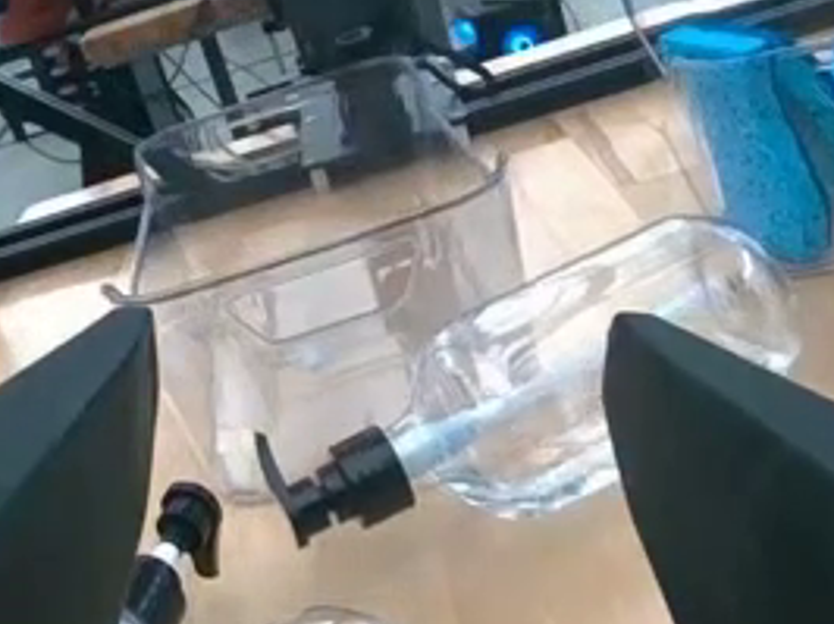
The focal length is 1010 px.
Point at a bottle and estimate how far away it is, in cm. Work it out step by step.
Pixel: (496, 437)
Edges: (489, 306), (584, 497)
Apparent size = sqrt((584 - 489)**2 + (497 - 306)**2) = 213 px
True size ~ 7.5 cm
Depth = focal length * true size / apparent size = 1010 * 7.5 / 213 = 35.6 cm
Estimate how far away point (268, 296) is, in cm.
38.9
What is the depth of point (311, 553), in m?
0.387
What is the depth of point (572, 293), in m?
0.384
